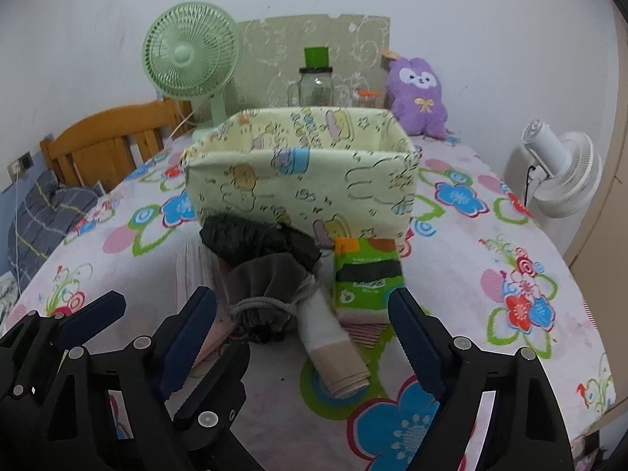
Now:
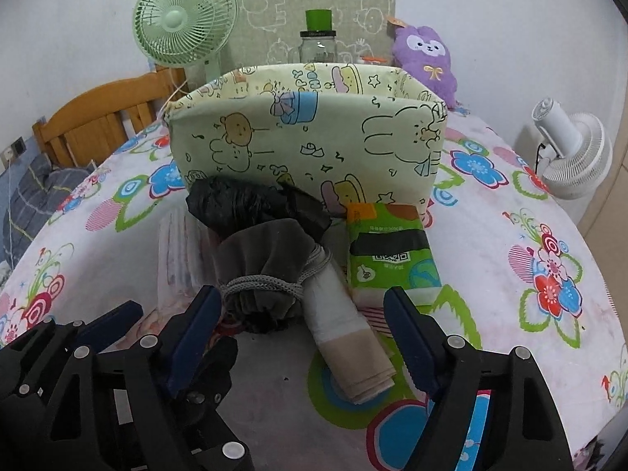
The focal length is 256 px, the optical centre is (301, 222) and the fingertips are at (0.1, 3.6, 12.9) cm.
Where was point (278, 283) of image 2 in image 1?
[277, 303]
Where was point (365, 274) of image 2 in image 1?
[346, 297]
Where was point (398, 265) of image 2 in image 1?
[374, 290]
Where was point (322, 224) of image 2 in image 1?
[314, 256]
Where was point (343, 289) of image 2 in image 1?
[329, 309]
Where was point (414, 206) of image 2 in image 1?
[392, 239]
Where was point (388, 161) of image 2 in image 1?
[369, 203]
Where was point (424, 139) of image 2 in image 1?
[398, 184]
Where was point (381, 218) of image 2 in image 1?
[363, 251]
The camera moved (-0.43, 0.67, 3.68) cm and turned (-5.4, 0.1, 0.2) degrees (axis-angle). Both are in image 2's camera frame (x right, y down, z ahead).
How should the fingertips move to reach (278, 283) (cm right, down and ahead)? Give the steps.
In image 1: (277, 303)
Lens distortion: small
With the camera's turn undone = (277, 303) rotated by (5.4, -0.1, -0.2) degrees = (277, 277)
Disparity in y = 277 - 283 = -6 px, too small to triangulate
Estimated depth: about 11.5 cm
Right of the camera = (x - centre x) * depth / focal length = (278 - 301) * 11.5 / 256 = -1.0 cm
Down from the camera = (y - centre y) * depth / focal length = (283 - 222) * 11.5 / 256 = 2.7 cm
Offset = (right, down, depth) - fingertips = (-1.0, 2.7, 11.5) - (0.1, 3.6, 12.9) = (-1.1, -0.9, -1.4) cm
Between the fingers? maybe
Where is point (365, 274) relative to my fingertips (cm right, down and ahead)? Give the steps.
In image 1: (346, 297)
Lens distortion: small
With the camera's turn undone = (346, 297) rotated by (5.4, -0.1, -0.2) degrees = (345, 271)
Disparity in x = 345 - 365 = -20 px
Pixels from centre = 345 - 301 = 44 px
Depth = (focal length * move right - pixels from centre * move ahead) / disparity = (256 * (-0.43) - 44 * 3.68) / (-20) = (-110.08 - 161.92) / (-20) = -272 / (-20) = 13.6 cm
Right of the camera: about 3.5 cm
Down from the camera: about 2.9 cm
Offset = (right, down, depth) - fingertips = (3.5, 2.9, 13.6) - (0.1, 3.6, 12.9) = (3.4, -0.7, 0.7) cm
Between the fingers? maybe
